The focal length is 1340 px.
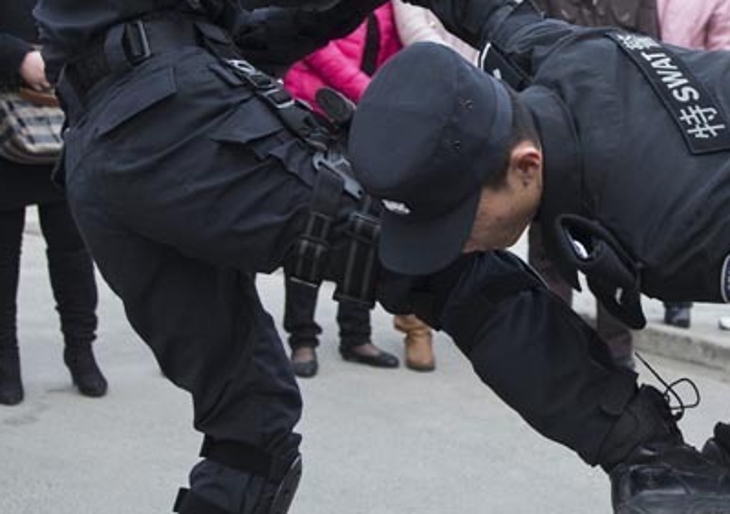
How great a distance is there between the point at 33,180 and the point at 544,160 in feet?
11.1

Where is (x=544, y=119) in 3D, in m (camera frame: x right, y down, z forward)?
(0.30, -0.23, 2.23)

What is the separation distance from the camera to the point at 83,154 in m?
2.66

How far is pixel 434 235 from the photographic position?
7.28ft

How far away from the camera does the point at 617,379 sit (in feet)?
7.89

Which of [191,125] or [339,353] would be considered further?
[339,353]

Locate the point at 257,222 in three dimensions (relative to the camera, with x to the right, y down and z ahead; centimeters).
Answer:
(-19, -6, 246)

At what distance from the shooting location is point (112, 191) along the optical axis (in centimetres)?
256

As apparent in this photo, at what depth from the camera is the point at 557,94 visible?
2300 mm

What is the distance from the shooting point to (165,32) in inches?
103

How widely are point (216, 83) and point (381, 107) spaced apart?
453 mm

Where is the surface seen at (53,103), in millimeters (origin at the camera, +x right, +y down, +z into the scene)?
(-1165, -580, 5187)

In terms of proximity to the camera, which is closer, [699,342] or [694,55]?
[694,55]

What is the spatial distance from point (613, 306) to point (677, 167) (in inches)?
10.4

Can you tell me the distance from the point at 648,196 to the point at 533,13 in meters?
0.66

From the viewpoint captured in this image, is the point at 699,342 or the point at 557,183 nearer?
the point at 557,183

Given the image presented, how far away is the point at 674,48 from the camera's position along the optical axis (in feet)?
7.95

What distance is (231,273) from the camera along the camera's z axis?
284 centimetres

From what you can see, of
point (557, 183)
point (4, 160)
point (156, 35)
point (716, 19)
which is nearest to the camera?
point (557, 183)

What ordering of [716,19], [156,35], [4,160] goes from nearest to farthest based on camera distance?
[156,35] < [4,160] < [716,19]

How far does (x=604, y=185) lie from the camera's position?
2.19m

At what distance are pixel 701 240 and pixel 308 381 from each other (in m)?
3.74

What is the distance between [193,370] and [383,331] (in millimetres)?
4010
